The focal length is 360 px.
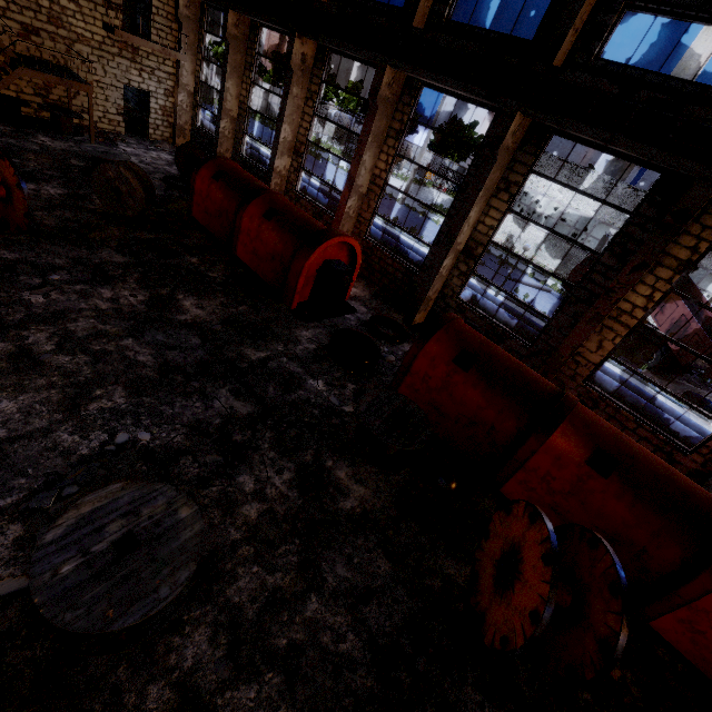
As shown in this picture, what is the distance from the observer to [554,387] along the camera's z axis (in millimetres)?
7336

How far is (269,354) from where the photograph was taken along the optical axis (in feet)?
27.9

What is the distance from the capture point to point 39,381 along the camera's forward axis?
19.2ft

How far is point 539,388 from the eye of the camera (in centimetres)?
714

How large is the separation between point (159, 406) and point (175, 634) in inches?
139

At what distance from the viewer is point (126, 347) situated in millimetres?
7059

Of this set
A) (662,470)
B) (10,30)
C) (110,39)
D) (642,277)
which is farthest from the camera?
(110,39)

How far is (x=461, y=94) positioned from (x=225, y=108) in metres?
11.7

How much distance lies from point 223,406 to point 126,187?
9.07m

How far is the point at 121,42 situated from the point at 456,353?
21.1 metres

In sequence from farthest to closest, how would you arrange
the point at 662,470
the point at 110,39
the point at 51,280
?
the point at 110,39, the point at 51,280, the point at 662,470

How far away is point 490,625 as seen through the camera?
15.9ft

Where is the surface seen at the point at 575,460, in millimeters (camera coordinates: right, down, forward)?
(3978, 1883, 6445)

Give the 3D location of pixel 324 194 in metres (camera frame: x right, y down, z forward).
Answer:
(-1.80, -9.19, 20.20)

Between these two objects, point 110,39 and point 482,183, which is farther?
point 110,39

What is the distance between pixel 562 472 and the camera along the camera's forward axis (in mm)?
6531

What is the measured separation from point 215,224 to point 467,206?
824 centimetres

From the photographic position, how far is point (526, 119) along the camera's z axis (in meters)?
9.29

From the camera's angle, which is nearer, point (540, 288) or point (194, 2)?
point (194, 2)

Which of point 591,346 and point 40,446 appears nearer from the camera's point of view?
point 40,446

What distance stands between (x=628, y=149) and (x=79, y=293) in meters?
12.3

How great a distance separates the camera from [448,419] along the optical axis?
783 centimetres

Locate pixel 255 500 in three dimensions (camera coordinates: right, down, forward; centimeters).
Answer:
(-157, 225, 556)
